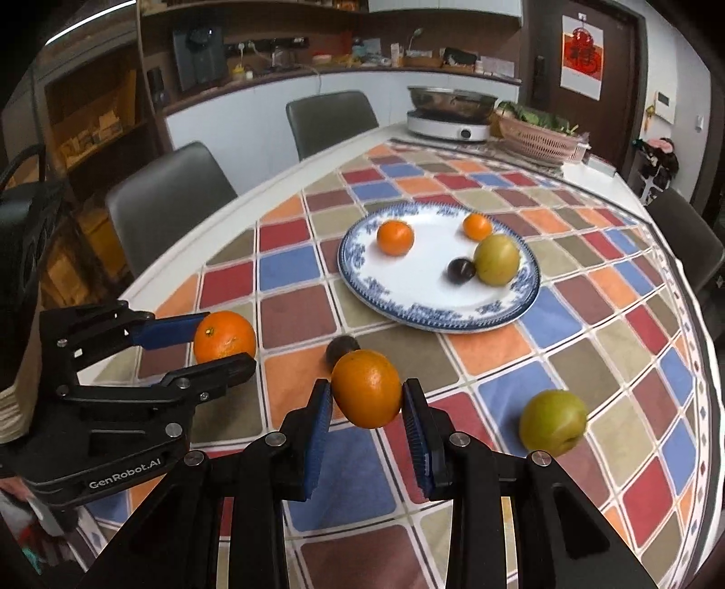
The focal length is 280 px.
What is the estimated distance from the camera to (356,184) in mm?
437

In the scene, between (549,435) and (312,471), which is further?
(549,435)

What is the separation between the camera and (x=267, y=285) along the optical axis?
283mm

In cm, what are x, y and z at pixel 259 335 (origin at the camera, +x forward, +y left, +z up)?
(24.0, 9.7, -2.1)

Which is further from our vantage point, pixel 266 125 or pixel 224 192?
pixel 266 125

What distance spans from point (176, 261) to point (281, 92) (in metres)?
1.00

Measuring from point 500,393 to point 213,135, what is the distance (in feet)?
3.56

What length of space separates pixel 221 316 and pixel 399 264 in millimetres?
193

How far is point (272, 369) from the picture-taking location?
216 millimetres

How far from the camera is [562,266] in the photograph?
28.0 cm

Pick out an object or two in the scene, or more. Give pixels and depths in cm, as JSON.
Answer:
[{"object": "green fruit", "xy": [553, 422], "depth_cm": 13.1}]

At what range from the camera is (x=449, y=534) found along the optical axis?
127mm

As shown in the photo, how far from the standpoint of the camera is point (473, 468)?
0.208 ft

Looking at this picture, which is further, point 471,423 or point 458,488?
point 471,423

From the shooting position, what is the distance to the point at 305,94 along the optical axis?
0.96 metres

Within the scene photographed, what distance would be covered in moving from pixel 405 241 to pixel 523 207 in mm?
253

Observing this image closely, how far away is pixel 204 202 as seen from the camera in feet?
2.21

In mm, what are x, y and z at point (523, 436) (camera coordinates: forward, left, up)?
(148, -102, -81)
